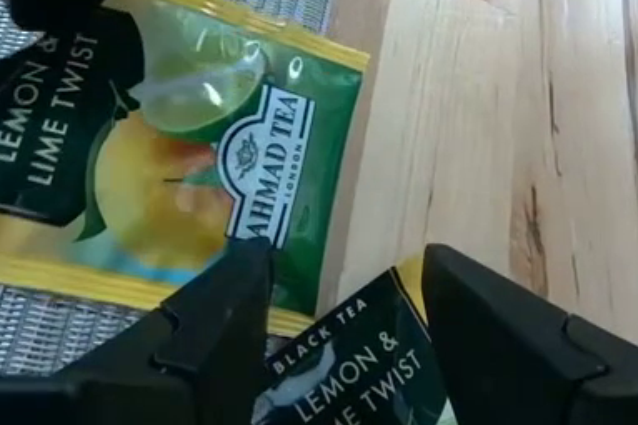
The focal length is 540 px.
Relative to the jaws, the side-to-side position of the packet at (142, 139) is 3.9 cm left.
